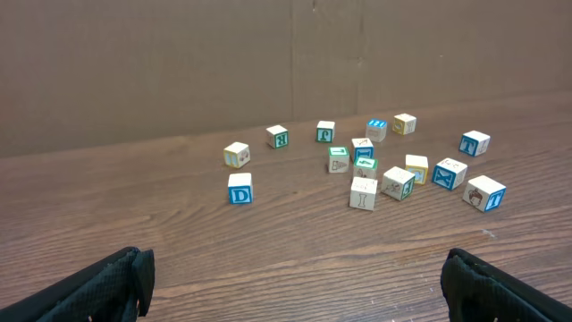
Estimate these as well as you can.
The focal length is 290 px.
Prompt: With respect to the brown fruit-like drawing @ 475,197, does a leftward slide of the gripper in the camera image move it away from it or toward it?
Response: Away from it

Prompt: Going by the picture, should the brown fruit-like drawing @ 475,197 be shifted left or right to make it more off-centre?
Response: Right

Prompt: To move the pale cube @ 398,182 to the centre of the picture, should it be slid left or right?
Response: Left

